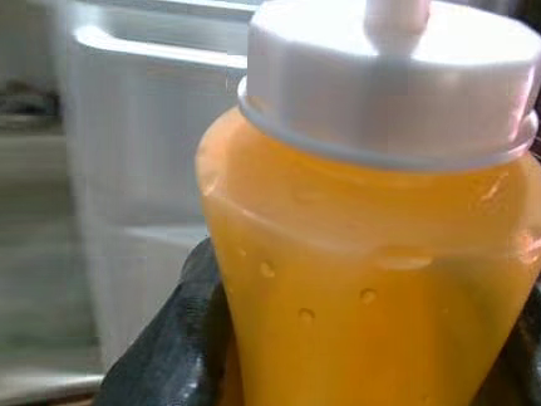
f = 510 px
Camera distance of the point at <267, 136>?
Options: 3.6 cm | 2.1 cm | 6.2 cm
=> 6.2 cm
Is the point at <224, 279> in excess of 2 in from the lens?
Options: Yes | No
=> Yes
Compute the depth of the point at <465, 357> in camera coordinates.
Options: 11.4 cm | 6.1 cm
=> 6.1 cm
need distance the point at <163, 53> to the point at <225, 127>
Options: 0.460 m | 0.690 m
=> 0.460 m
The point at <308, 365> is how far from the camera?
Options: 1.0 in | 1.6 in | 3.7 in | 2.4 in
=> 2.4 in
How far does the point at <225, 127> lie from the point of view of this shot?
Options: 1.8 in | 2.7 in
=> 2.7 in
